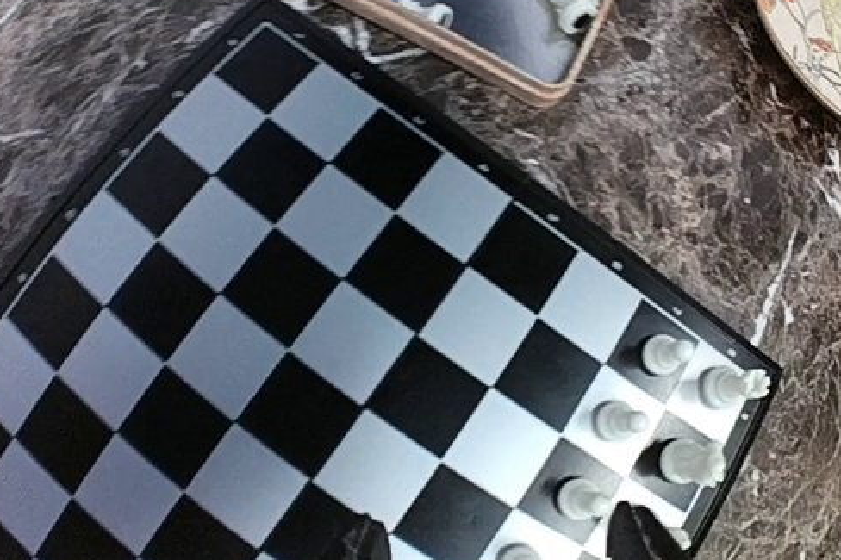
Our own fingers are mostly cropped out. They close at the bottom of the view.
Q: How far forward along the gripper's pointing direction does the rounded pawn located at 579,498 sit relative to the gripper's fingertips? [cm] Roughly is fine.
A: approx. 7 centimeters
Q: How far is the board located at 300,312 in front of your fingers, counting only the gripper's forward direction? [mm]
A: approx. 105 millimeters
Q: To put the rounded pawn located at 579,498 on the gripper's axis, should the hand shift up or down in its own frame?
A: down
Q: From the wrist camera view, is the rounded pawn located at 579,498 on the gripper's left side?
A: no
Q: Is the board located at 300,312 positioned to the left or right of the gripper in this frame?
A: left
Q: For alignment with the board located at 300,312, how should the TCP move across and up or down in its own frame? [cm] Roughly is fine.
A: left by 7 centimeters and down by 2 centimeters
